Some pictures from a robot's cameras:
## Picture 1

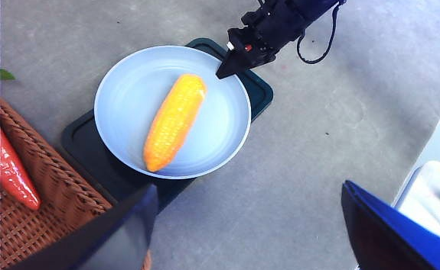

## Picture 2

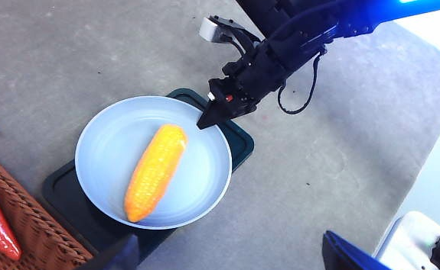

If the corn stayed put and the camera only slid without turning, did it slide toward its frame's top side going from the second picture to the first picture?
no
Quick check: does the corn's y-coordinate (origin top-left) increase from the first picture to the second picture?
yes
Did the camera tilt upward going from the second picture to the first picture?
no
